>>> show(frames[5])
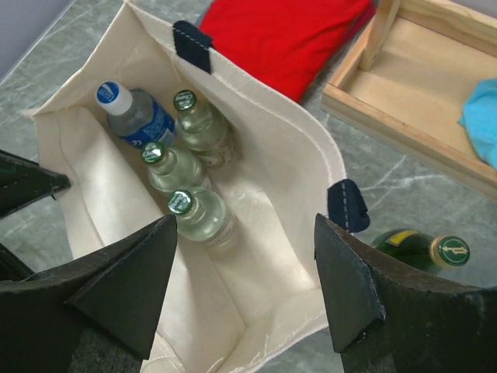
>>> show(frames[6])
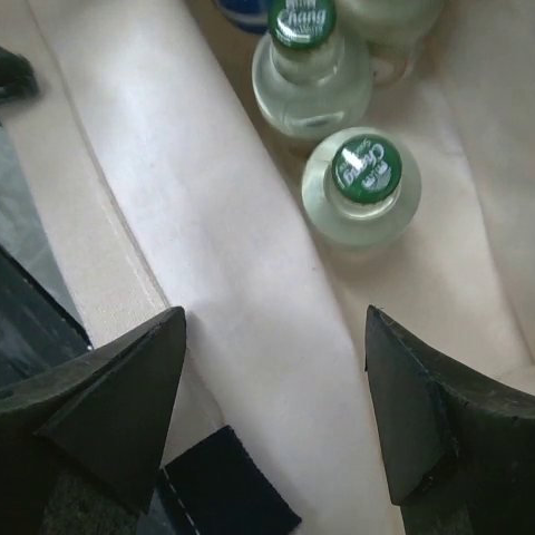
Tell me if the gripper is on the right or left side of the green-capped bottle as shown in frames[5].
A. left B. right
A. left
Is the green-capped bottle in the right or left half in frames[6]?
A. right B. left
A. right
